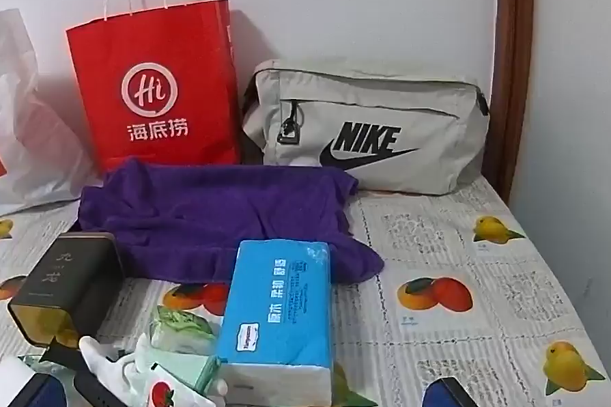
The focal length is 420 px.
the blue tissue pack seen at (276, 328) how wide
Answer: approximately 8.5 centimetres
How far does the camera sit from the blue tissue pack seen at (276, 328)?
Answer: approximately 32.0 centimetres
